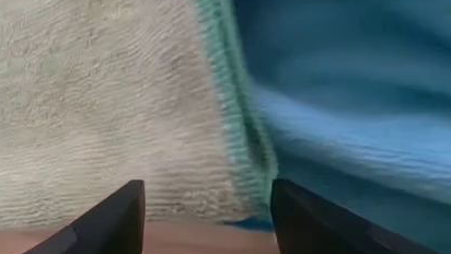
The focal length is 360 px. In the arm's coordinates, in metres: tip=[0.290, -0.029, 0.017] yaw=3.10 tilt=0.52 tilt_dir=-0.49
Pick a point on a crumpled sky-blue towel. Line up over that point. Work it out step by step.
Crumpled sky-blue towel: pixel (369, 67)
Where the gripper would land: (211, 193)
Offset right in the picture: about 0.041 m
Offset up in the picture: about 0.039 m
Picture right, in the arm's axes = (cos(yaw), sin(yaw)) = (cos(3.10), sin(3.10)) = (-0.999, 0.042)
Picture up, in the arm's axes = (-sin(yaw), cos(yaw)) = (-0.042, -0.999)
Move = offset right * picture right + offset up * picture up = 0.041 * (-0.999, 0.042) + 0.039 * (-0.042, -0.999) = (-0.043, -0.037) m
New position = tip + move = (0.290, -0.029) + (-0.043, -0.037) = (0.247, -0.066) m
Distance to move = sqrt((-0.043)^2 + (-0.037)^2) = 0.057 m
Lined up before the move (within 0.02 m)? 0.057 >= 0.02, so no
